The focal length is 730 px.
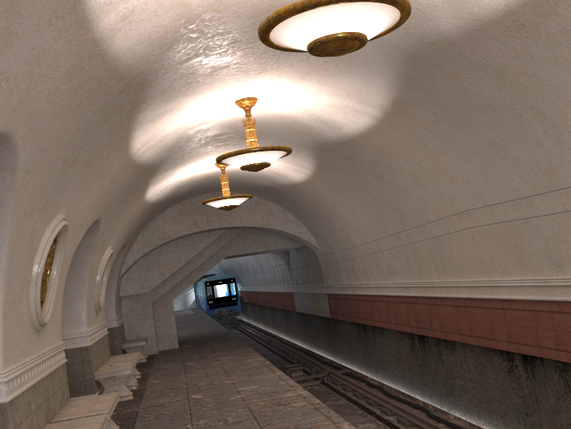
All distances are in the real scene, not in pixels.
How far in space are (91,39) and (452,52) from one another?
11.5 ft

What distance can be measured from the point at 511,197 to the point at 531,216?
0.36 meters

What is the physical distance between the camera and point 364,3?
4410mm

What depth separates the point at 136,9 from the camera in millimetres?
5130

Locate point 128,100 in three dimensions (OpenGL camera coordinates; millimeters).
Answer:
(-1519, 1108, -7070)

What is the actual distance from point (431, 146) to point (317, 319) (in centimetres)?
1373

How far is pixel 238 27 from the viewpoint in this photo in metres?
6.69

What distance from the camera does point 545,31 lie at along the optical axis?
230 inches

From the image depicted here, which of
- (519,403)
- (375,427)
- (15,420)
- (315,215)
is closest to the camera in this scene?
(15,420)

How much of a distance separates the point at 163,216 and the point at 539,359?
11.8 meters

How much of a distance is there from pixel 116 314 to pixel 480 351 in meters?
10.2

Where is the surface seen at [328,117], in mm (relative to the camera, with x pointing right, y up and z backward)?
(609, 1368, -10298)

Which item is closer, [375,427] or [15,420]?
[15,420]

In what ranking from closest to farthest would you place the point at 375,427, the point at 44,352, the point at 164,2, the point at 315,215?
the point at 164,2 < the point at 44,352 < the point at 375,427 < the point at 315,215

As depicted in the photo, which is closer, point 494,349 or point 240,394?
point 494,349

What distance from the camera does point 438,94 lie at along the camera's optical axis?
26.1ft

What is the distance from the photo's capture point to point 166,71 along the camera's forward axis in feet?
23.1

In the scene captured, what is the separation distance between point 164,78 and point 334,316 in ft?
43.3

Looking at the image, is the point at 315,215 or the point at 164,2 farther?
the point at 315,215

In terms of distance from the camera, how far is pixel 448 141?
8.83 meters

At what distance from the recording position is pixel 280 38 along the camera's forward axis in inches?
187

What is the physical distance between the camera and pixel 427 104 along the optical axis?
8338 mm

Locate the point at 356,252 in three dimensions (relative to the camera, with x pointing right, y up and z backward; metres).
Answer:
(1.56, -0.83, -15.95)
